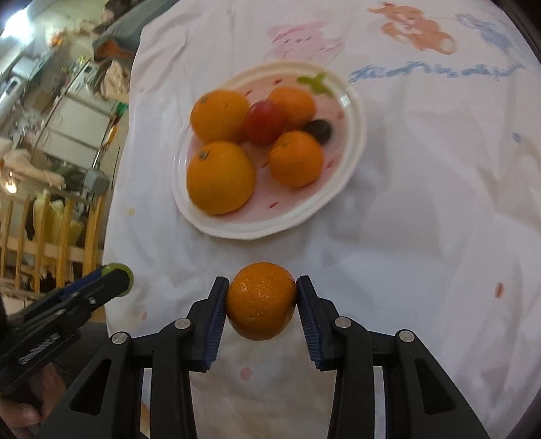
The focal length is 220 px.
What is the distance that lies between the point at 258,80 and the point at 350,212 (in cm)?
18.1

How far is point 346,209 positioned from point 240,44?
300 mm

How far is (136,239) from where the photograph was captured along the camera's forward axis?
222 millimetres

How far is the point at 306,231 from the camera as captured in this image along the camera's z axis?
162 millimetres

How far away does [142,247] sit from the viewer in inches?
8.62

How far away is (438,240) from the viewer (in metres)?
0.11

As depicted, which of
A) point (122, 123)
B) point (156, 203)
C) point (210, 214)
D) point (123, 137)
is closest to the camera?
point (210, 214)

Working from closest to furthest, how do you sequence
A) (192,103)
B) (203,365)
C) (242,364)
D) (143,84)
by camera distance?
(203,365)
(242,364)
(192,103)
(143,84)

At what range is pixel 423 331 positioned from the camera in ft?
0.31

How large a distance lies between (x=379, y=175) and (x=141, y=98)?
379 mm

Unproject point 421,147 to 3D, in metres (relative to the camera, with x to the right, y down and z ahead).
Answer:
(0.110, -0.053, 0.125)

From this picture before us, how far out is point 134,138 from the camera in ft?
0.87

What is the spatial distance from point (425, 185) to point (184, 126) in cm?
26.9

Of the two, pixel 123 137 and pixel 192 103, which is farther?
pixel 123 137

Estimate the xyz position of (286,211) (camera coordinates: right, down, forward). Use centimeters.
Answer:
(1.2, -0.6, 16.3)

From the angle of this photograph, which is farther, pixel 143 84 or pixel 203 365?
pixel 143 84

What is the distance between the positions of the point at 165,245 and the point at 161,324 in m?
0.08

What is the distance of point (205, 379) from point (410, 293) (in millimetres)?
176

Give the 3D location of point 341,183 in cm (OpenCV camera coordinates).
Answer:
(4.8, -2.4, 13.9)

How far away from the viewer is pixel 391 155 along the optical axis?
13.8 cm

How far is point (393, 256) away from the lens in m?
0.12

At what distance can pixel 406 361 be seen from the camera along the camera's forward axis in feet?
0.17

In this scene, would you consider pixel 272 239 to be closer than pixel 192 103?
Yes
